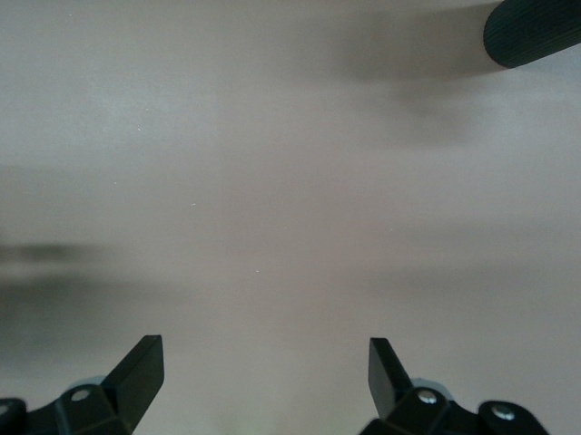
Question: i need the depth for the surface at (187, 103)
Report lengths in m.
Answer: 0.541 m

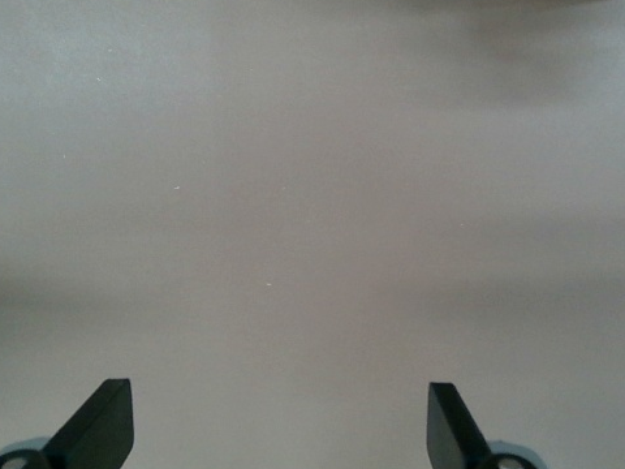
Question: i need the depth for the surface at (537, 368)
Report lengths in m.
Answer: 0.606 m

